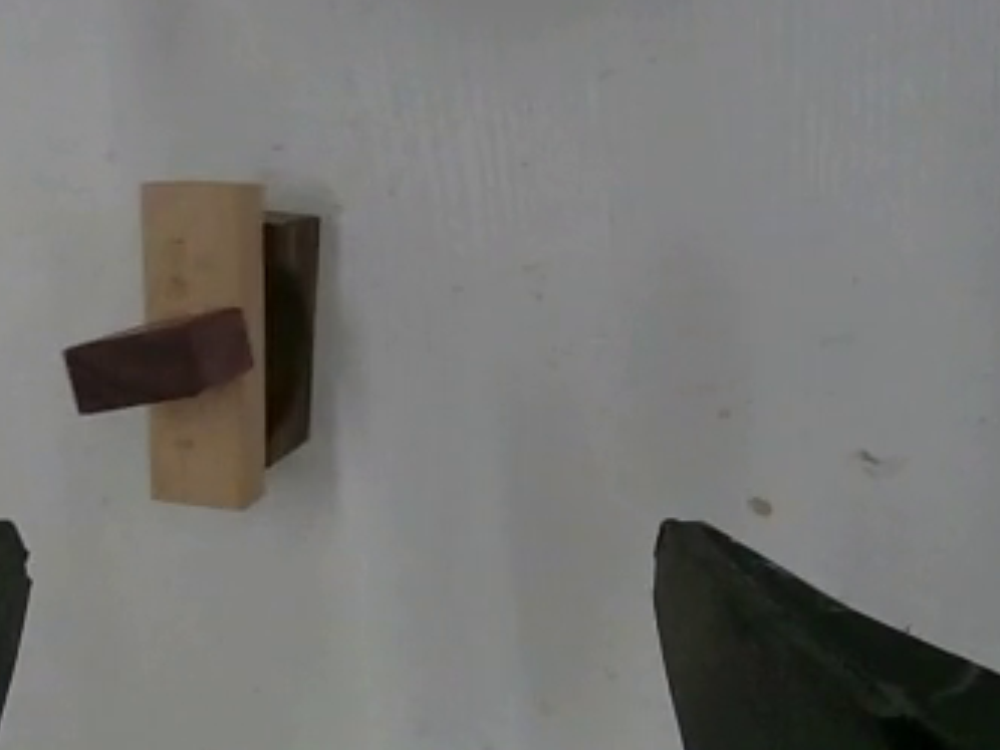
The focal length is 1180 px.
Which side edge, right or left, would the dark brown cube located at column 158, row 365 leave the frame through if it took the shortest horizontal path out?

left

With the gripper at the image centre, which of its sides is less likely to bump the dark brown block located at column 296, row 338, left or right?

right

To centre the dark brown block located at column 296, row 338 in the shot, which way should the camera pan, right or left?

left

